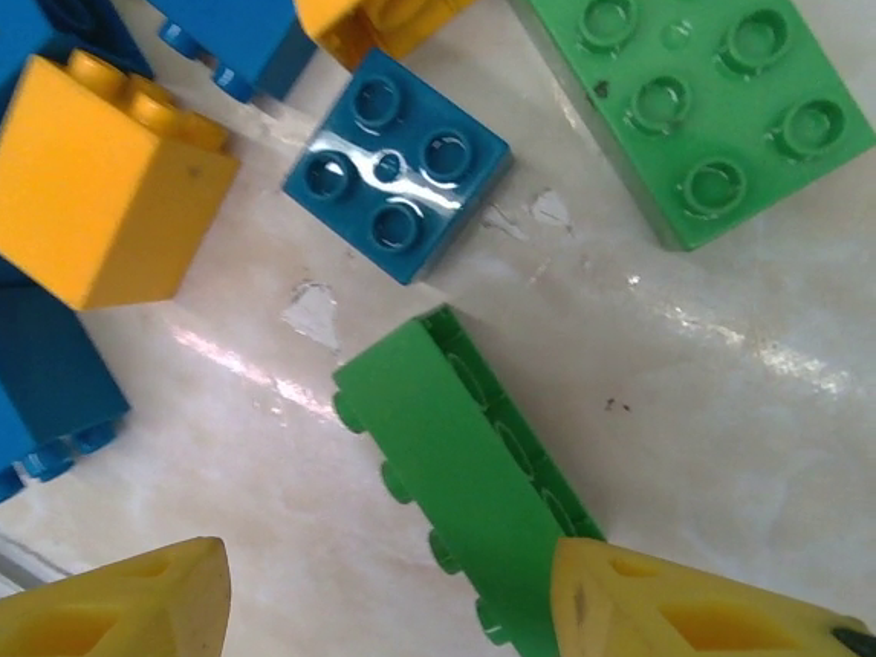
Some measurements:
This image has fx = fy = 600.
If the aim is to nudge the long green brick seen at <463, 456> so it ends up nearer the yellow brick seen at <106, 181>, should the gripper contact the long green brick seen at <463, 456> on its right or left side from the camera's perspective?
right
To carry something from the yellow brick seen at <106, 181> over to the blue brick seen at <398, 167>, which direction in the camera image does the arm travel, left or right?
right
